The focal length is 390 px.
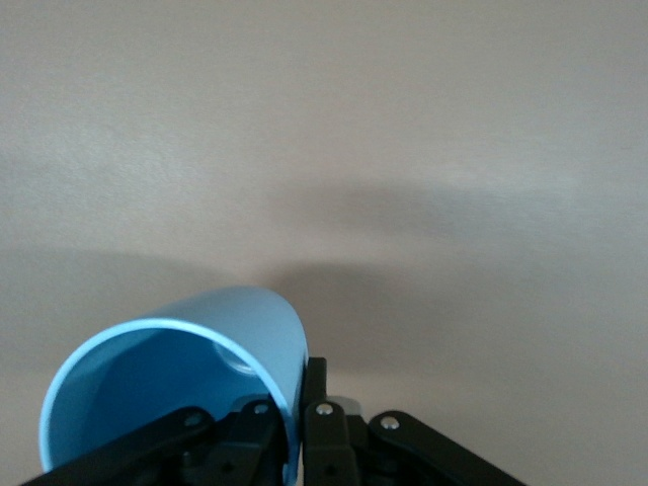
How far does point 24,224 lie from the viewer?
24.3cm

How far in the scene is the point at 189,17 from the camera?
9.34 inches

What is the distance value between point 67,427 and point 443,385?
238 millimetres

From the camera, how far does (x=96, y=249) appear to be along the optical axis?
9.82 inches

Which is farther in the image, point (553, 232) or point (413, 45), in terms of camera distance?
point (553, 232)

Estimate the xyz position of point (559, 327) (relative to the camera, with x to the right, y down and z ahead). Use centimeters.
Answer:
(17.5, 6.0, 29.3)

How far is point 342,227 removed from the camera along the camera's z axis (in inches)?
10.42

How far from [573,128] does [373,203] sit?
152mm

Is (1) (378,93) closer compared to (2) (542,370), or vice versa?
(1) (378,93)

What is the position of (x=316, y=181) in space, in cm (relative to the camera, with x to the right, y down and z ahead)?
(-0.7, -4.3, 25.9)

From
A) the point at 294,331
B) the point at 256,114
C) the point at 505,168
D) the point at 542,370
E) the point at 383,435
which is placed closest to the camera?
the point at 383,435

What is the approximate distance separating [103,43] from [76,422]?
213 mm

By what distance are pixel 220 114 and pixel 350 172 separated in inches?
3.58

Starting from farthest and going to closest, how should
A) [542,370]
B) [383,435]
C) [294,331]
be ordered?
[542,370]
[294,331]
[383,435]

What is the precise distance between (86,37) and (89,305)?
165 millimetres

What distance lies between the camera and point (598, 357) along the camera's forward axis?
0.985 ft

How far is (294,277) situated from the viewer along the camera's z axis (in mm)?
266

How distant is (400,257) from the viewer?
272 mm

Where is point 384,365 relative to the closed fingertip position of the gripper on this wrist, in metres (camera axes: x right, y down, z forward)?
(0.051, 0.022, 0.117)

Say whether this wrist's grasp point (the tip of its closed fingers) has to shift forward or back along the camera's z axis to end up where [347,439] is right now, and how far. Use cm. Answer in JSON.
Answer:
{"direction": "back", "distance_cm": 6.1}

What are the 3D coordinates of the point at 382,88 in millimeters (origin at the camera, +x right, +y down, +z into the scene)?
(36, -104, 255)

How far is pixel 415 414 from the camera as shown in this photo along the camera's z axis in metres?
0.29

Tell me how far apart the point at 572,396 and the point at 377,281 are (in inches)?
7.23

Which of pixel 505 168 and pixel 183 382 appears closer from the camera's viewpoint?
pixel 183 382

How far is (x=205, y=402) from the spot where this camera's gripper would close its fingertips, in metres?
0.07

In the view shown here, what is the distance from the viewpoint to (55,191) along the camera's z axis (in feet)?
0.80

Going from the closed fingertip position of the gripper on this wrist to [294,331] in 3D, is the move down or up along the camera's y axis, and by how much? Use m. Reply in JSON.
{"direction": "up", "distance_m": 0.023}
